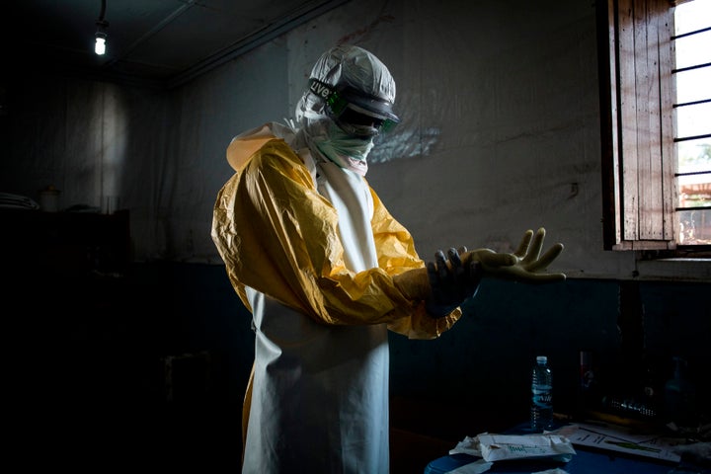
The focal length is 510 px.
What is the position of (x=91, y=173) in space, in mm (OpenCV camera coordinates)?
(-2022, -488, 3902)

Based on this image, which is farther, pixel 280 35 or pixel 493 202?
pixel 280 35

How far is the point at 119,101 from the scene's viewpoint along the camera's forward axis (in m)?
4.01

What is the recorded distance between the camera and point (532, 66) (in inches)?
75.0

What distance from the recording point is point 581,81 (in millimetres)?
1772

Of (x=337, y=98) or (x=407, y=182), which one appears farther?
(x=407, y=182)

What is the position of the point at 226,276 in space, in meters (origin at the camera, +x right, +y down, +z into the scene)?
(-0.87, 0.27, 3.42)

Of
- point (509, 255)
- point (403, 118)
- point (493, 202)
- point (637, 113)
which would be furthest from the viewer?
point (403, 118)

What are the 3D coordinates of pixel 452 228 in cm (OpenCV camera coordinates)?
(41, -4, 217)

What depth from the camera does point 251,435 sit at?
128 cm

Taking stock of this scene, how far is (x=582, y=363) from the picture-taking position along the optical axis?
167 cm

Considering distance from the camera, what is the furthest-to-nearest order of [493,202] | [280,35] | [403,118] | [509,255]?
1. [280,35]
2. [403,118]
3. [493,202]
4. [509,255]

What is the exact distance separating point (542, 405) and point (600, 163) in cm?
83

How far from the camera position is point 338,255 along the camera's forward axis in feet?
3.61

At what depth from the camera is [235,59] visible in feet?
11.6

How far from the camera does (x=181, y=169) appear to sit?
13.1 ft

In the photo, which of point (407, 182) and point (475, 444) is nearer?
point (475, 444)

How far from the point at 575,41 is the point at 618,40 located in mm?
169

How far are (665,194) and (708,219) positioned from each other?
16cm

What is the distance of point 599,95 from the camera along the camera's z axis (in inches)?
63.8

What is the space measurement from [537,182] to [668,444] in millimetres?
942

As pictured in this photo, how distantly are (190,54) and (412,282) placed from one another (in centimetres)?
312

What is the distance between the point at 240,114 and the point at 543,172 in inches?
88.7
